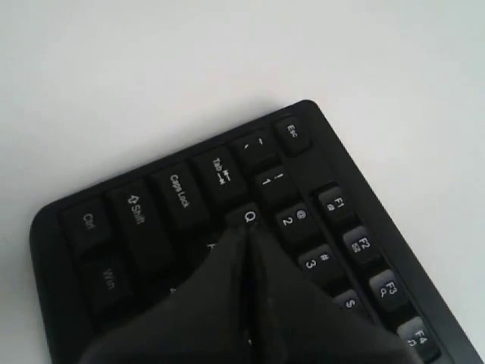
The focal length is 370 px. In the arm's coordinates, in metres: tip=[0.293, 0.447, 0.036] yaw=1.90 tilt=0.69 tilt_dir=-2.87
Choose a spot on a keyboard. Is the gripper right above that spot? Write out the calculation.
Keyboard: at (115, 246)
Going straight down, the gripper lands at: (238, 278)
Offset right in the picture ≈ -0.050 m
Offset up in the picture ≈ 0.012 m
Picture right, in the arm's axes = (cos(yaw), sin(yaw)) = (cos(1.90), sin(1.90)) = (-0.323, 0.946)
Picture up, in the arm's axes = (-sin(yaw), cos(yaw)) = (-0.946, -0.323)
Move = offset right × picture right + offset up × picture up = -0.050 × (-0.323, 0.946) + 0.012 × (-0.946, -0.323) = (0.005, -0.051) m
New position = tip + move = (0.293, 0.447) + (0.005, -0.051) = (0.298, 0.396) m
Distance to move = √(0.005² + (-0.051)²) = 0.051 m
Lined up (within 0.02 m)? 0.051 ≥ 0.02, so no
